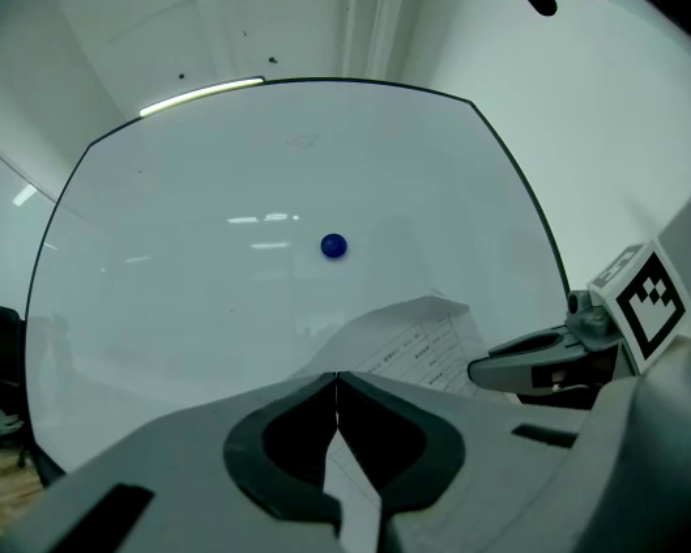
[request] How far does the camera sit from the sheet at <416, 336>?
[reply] About 0.191 m
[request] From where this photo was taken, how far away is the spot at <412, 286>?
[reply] About 0.215 m
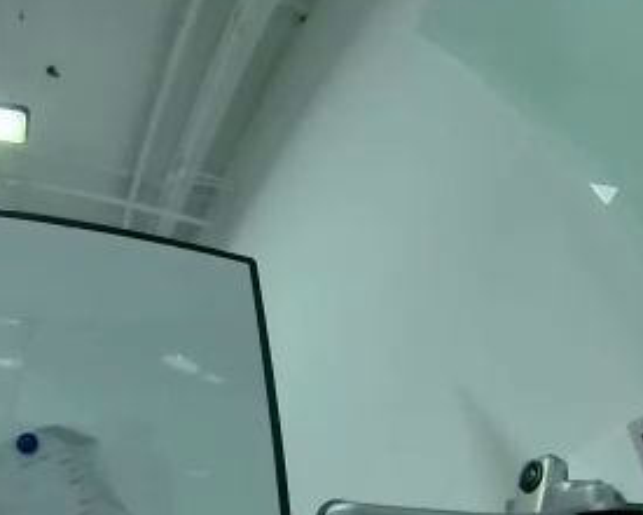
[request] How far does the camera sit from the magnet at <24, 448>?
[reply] About 0.308 m
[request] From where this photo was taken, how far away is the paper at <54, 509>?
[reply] About 0.285 m
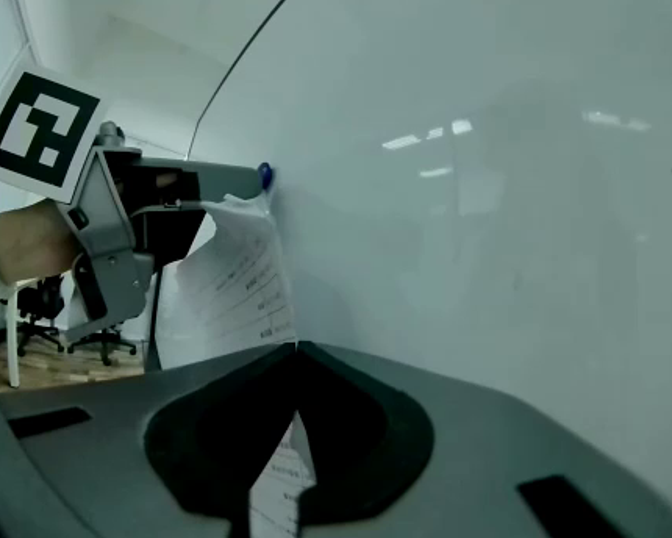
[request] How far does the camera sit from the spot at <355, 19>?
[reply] About 0.143 m
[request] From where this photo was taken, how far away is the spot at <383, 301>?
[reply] About 0.110 m
